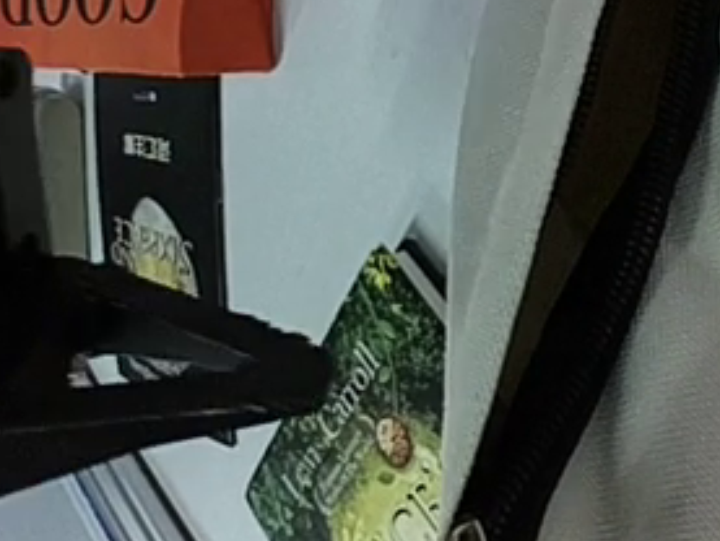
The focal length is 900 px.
How far is the spot at [344, 81] located from the spot at [63, 321]? (Unit: metres) Use a full sentence. Answer: The spot at [63, 321] lies at a distance from the spot at [344, 81] of about 0.135 m.
How far is the spot at [256, 53] located from the spot at [445, 175]? (Unit: metres) Use a full sentence. Answer: The spot at [445, 175] lies at a distance from the spot at [256, 53] of about 0.092 m.
How far is the spot at [196, 303] located from the spot at [682, 87]? (Unit: metres) Use a full sentence. Answer: The spot at [682, 87] lies at a distance from the spot at [196, 303] of about 0.104 m.
i need the depth for the spot at [690, 464]
(Unit: metres) Use a full sentence. Answer: Looking through the camera, the spot at [690, 464] is about 0.118 m away.
depth from camera for the spot at [445, 175]
(Unit: metres) Use a full sentence. Answer: The camera's distance to the spot at [445, 175] comes out to 0.253 m.
